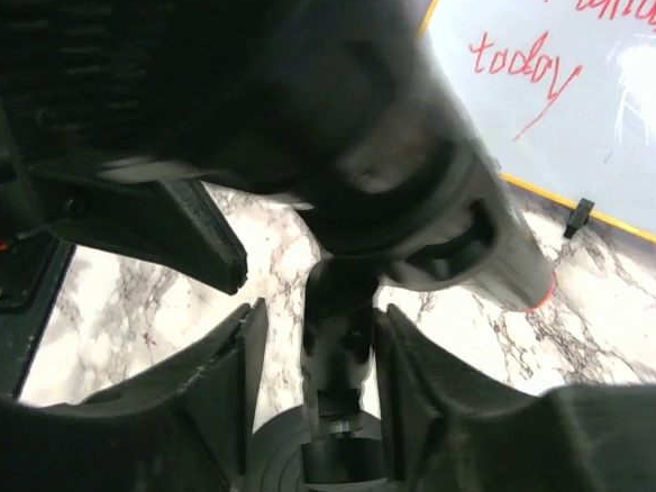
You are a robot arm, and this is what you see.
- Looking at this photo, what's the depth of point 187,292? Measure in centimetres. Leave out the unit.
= 36.0
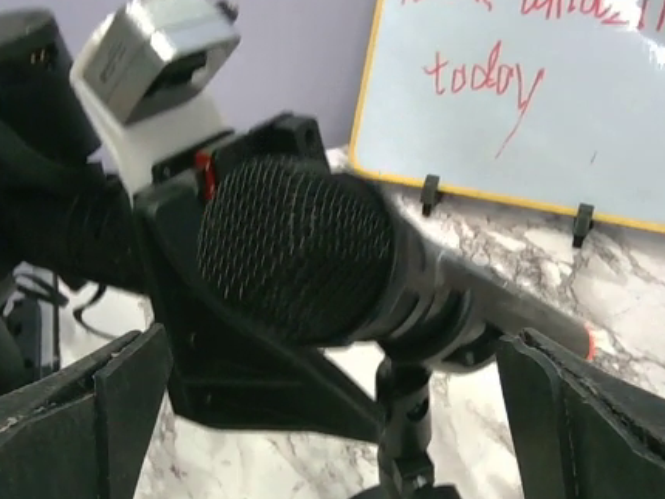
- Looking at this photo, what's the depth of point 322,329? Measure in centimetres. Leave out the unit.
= 15.1
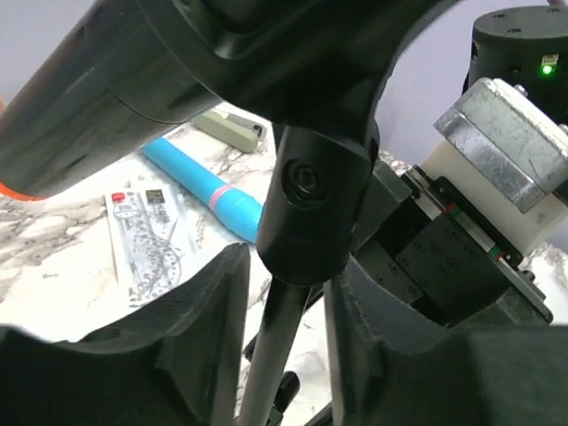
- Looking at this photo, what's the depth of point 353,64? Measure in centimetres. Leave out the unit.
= 7.6
